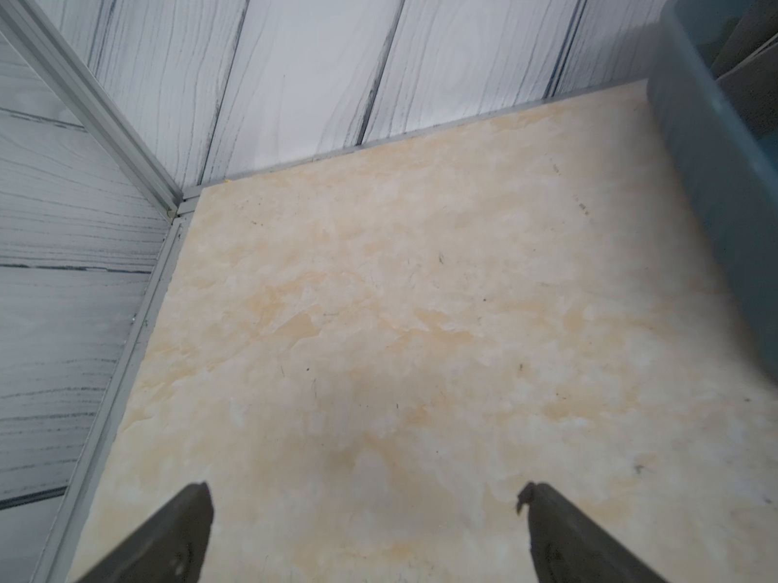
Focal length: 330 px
Would a 10 inches advance of the TCP along its approach vector fall short of the box at column 738, row 227? Write 1 for yes and 0 for no. 0
Q: in the end effector's frame, how should the end effector translate to align with the box at column 738, row 227? 8.7 inches right, then 1.7 inches up
